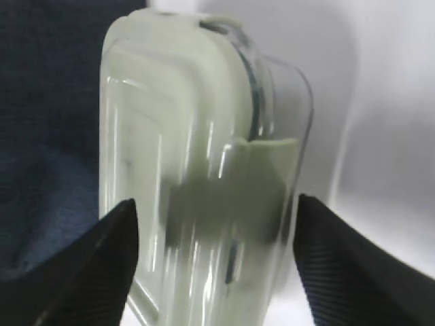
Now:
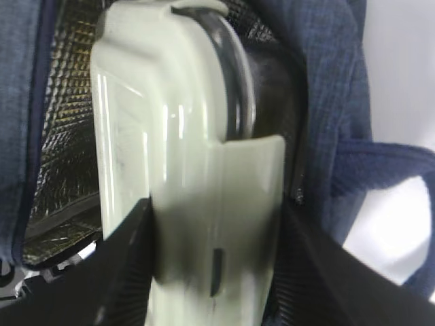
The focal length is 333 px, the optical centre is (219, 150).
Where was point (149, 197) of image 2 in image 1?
moved
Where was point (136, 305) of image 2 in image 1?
on the gripper
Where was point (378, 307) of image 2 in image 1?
on the gripper
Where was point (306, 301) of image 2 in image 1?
on the gripper
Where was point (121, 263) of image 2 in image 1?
on the gripper
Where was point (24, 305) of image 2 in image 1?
on the gripper
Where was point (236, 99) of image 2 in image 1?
moved
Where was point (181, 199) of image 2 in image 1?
moved
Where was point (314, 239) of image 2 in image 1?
on the gripper
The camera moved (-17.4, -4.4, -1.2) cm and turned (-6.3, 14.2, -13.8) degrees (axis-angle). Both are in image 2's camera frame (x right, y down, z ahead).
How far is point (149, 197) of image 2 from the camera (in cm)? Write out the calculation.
Match in image 1: it moved, so can't triangulate
Estimated depth ~ 11.0 cm
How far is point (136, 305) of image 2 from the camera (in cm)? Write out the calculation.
Match in image 1: it moves with the camera, so can't triangulate
Estimated depth ~ 8.2 cm
